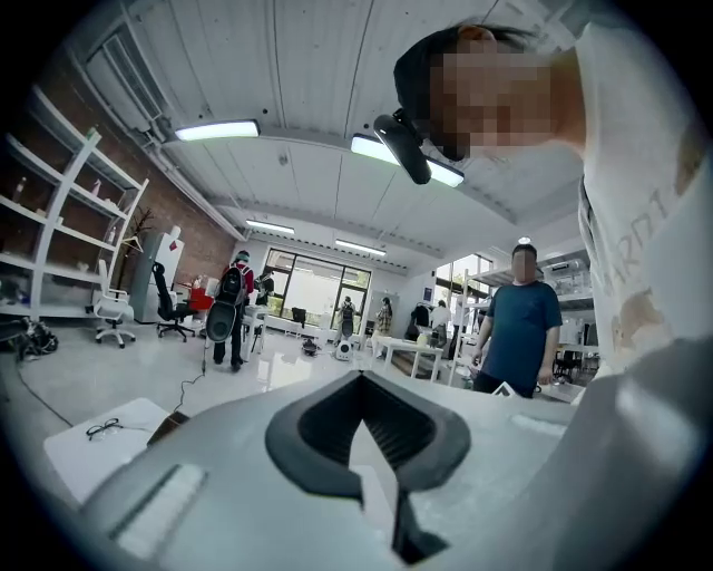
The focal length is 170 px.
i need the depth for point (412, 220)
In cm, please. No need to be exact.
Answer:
294
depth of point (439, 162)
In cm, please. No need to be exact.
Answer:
132
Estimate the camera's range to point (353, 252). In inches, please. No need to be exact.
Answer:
207
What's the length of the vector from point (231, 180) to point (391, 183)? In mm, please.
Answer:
2937
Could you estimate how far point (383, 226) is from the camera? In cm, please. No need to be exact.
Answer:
339
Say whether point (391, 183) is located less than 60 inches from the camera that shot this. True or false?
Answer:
false
